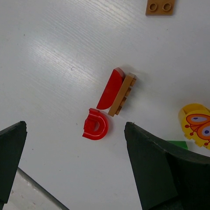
Is the red wedge at [111, 88] within 4 centimeters of the gripper's line of approach? Write 1 for yes and 0 for no.
Answer: 0
Is the tool tip left of the tan plate at [123, 94]? Write 1 for yes and 0 for no.
Answer: 1
How far are the tips of the gripper jaws from the red arch at [96, 125]? Use a full sentence.
Answer: The distance separating the red arch at [96, 125] from the fingertips is 14.5 centimeters.
How far ahead of your fingertips is the red wedge at [111, 88], counting only the way the gripper faces? Use a full sentence.
Answer: Along the gripper's pointing direction, the red wedge at [111, 88] lies ahead of the fingertips by 9.0 centimeters.
Moving forward 6 centimeters along where it's aimed, does the hand stay short of the tan plate at [123, 94]? Write 1 for yes and 0 for no.
Answer: 1
